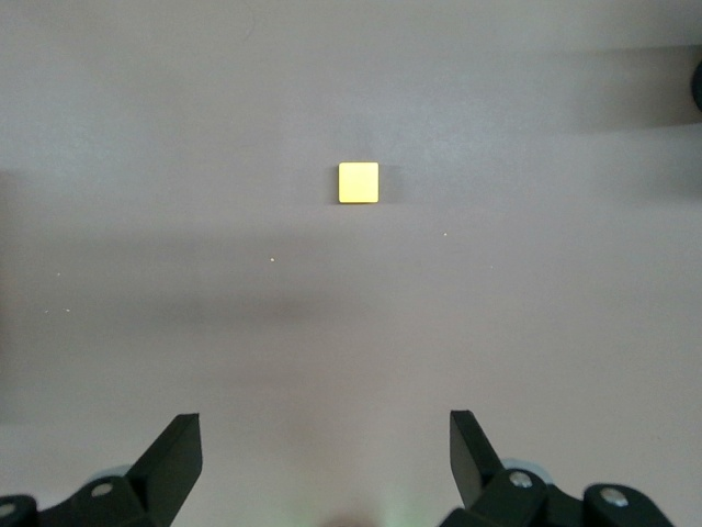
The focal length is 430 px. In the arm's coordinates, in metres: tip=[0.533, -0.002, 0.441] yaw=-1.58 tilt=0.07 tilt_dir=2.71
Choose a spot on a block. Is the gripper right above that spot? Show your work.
Block: at (358, 181)
Where the gripper would land: (352, 249)
Error right in the image ≈ 0.010 m
Error up in the image ≈ 0.094 m
Image right, in the arm's axes = (cos(yaw), sin(yaw)) = (cos(-1.58), sin(-1.58)) = (-0.009, -1.000)
Image up, in the arm's axes = (-sin(yaw), cos(yaw)) = (1.000, -0.009)
Move = error right × image right + error up × image up = 0.010 × (-0.009, -1.000) + 0.094 × (1.000, -0.009) = (0.094, -0.011) m
Goal = tip + move = (0.533, -0.002) + (0.094, -0.011) = (0.627, -0.013) m
Length of the move = √(0.094² + (-0.011)²) = 0.095 m
Lined up (within 0.02 m)? 0.095 ≥ 0.02, so no
